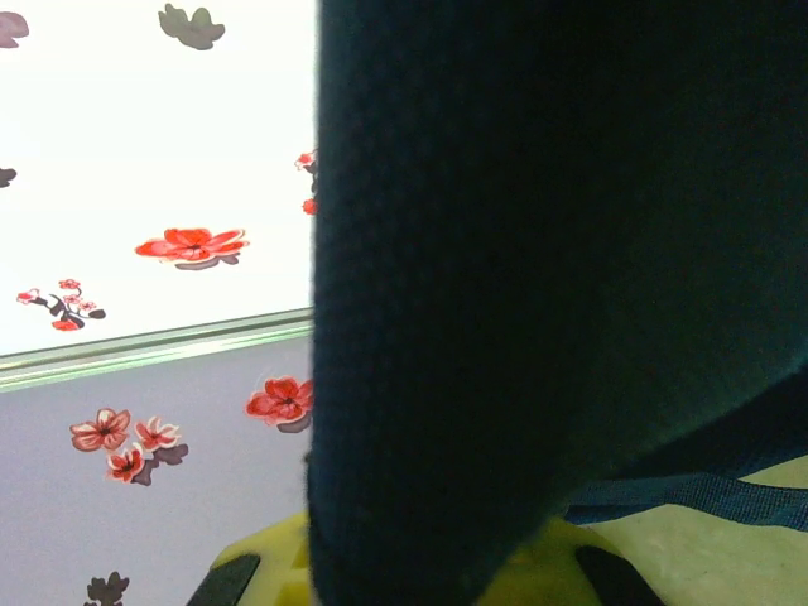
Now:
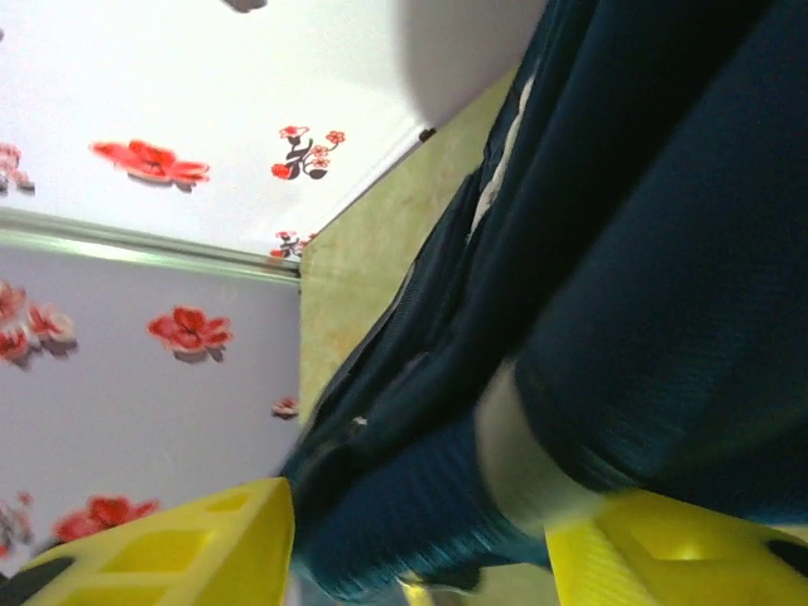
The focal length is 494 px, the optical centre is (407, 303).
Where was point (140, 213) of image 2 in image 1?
[203, 302]
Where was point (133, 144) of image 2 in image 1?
[168, 235]
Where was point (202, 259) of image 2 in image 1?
[275, 327]
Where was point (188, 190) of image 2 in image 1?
[235, 260]
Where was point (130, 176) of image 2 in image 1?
[178, 266]
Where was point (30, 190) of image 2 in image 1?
[101, 314]
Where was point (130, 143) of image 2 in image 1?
[165, 235]
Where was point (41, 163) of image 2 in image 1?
[99, 285]
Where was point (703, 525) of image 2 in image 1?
on the gripper
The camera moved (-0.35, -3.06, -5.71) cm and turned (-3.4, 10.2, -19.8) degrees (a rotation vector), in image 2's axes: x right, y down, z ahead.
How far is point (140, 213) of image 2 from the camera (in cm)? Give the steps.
Same point in image 1: (203, 302)
Lens distortion: small
Corrected for the turn = (203, 302) rotated by (3.4, -10.2, 19.8) degrees = (110, 179)
Shift in y = 179 - 213 = -34 px
Pixels from centre = 179 - 303 = -124 px
Depth = (focal length * move down - pixels from centre * move ahead) / shift = (494 * (-3.06) - (-124) * (-5.71)) / (-34) = (-1511.64 - 708.04) / (-34) = -2219.68 / (-34) = 65.3 cm
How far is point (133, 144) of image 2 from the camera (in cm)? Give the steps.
Same point in image 1: (168, 235)
Lens distortion: small
Corrected for the turn = (168, 235) rotated by (3.4, -10.2, 19.8) degrees = (94, 93)
Shift in y = 93 - 144 = -51 px
Pixels from centre = 93 - 303 = -210 px
Depth = (focal length * move down - pixels from centre * move ahead) / shift = (494 * (-3.06) - (-210) * (-5.71)) / (-51) = (-1511.64 - 1199.1) / (-51) = -2710.74 / (-51) = 53.2 cm
